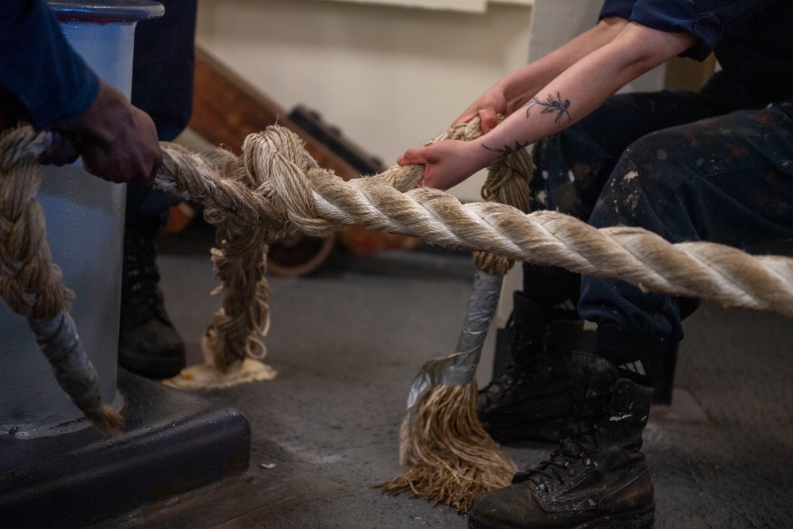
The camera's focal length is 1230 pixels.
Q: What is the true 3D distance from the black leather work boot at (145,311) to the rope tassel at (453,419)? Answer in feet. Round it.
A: ~2 feet.
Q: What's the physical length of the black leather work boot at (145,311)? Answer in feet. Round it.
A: ~1 foot.
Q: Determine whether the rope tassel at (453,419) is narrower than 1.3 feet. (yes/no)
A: Yes.
